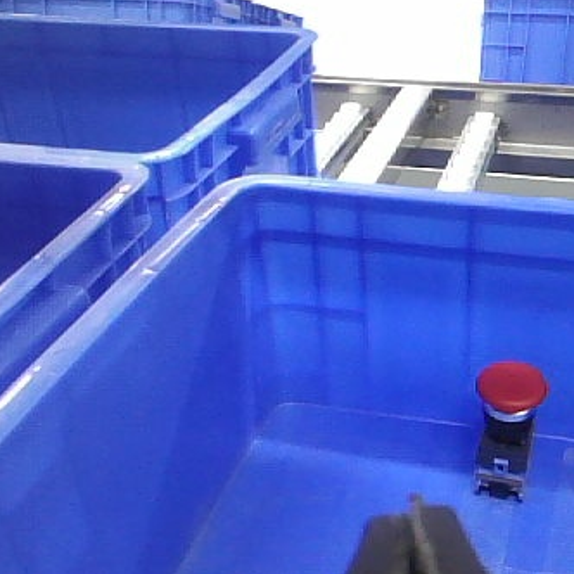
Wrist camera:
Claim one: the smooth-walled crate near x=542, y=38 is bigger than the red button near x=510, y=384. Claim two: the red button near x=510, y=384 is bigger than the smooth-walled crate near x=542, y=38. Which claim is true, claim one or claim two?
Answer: Claim one
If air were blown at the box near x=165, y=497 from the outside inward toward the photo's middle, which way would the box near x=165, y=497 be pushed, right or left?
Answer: Right
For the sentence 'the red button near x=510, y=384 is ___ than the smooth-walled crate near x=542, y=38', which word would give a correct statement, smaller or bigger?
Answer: Smaller
